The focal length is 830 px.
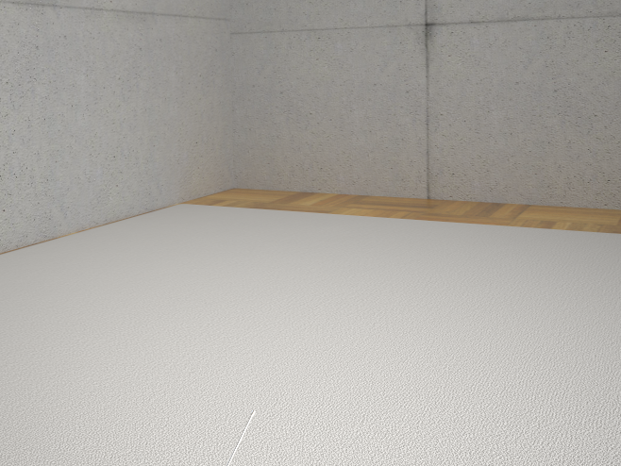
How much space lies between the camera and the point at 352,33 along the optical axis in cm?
532

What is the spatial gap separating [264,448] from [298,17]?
3.99 m

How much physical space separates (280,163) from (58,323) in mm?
3049

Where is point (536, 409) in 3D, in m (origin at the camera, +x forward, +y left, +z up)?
(2.16, -0.54, -0.42)

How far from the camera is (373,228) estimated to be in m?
4.40

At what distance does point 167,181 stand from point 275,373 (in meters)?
2.93

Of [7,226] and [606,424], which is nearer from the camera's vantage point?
[606,424]

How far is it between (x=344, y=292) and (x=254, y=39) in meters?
2.91

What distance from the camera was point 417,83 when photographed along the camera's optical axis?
5.21 metres

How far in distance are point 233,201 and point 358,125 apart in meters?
0.95

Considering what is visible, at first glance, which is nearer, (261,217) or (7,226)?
(7,226)

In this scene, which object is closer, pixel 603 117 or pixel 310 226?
pixel 310 226

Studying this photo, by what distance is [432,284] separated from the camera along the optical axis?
3310mm

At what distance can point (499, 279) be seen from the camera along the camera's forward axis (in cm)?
338

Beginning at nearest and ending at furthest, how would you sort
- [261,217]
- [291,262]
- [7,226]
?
[291,262] → [7,226] → [261,217]

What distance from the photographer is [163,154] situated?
5059mm

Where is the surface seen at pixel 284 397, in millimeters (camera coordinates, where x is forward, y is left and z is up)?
(2222, 70, -418)

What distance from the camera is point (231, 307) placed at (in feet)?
9.89

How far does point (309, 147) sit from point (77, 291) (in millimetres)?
2654

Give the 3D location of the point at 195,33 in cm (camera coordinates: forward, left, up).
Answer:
(527, 74, 129)

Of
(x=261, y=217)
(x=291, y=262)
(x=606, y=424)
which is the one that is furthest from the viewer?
(x=261, y=217)

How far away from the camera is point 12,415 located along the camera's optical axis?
210 cm

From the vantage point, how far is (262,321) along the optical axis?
112 inches
